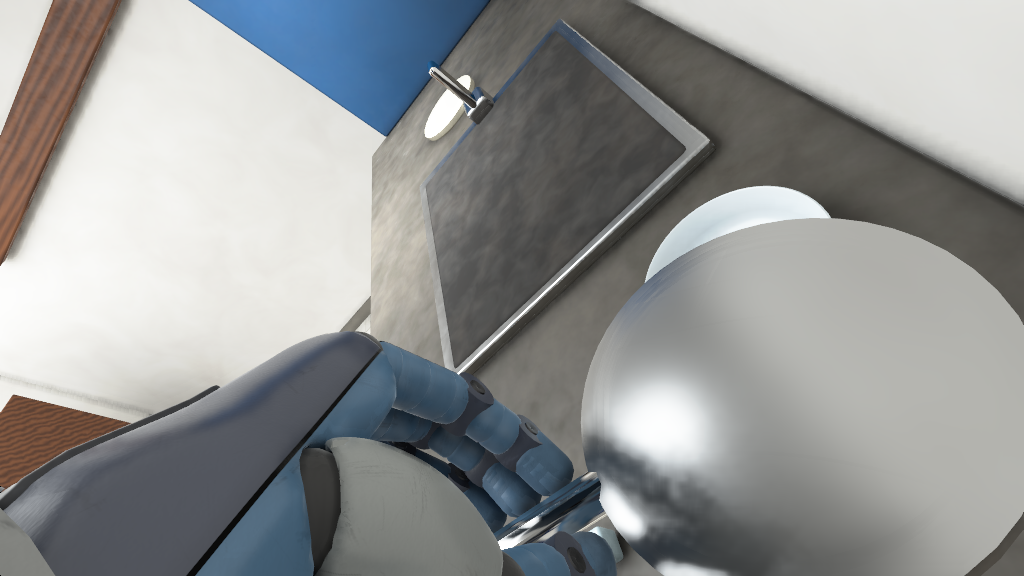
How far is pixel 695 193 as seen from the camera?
0.597 metres

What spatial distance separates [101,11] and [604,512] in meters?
2.849

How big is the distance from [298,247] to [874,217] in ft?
9.990

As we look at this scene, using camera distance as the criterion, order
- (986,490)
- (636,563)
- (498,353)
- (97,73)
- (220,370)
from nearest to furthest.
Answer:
(986,490)
(636,563)
(498,353)
(97,73)
(220,370)

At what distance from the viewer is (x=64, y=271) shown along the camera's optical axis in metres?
2.813

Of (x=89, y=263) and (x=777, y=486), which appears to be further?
(x=89, y=263)

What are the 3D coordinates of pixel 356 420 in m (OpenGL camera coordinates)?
(-0.029, -0.024, -0.092)

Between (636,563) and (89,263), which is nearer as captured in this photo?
(636,563)

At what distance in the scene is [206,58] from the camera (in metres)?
2.309

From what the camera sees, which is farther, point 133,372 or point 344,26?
point 133,372

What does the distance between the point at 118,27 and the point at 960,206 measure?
2.913 meters

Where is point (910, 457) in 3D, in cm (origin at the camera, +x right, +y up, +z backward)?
(7.4, -3.1, -9.3)

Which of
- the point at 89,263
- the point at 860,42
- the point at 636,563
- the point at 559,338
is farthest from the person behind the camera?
the point at 89,263

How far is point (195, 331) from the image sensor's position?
325.0cm

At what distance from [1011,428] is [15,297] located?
400.8 centimetres

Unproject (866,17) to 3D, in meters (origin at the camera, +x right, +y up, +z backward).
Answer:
(0.239, 0.182, -0.339)

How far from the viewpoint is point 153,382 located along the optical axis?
11.302 ft

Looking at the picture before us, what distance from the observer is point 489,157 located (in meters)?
1.010

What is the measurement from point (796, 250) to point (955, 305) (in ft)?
0.118

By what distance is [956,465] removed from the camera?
0.289 ft

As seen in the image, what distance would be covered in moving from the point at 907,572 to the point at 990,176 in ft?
1.399

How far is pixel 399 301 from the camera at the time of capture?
1.087 m

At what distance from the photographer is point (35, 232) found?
2.645m
